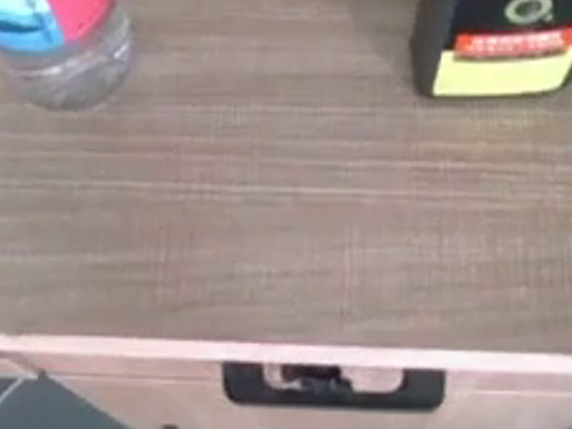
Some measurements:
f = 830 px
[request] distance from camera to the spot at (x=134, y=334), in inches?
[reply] Around 12.4 in
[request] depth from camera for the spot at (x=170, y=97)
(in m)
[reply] Around 0.354 m
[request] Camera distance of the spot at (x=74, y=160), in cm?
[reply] Around 34.5 cm
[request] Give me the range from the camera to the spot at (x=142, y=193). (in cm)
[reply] Around 33.7 cm
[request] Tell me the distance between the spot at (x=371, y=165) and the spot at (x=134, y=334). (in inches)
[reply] Around 4.6 in
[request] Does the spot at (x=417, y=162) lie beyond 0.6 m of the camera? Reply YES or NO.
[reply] NO
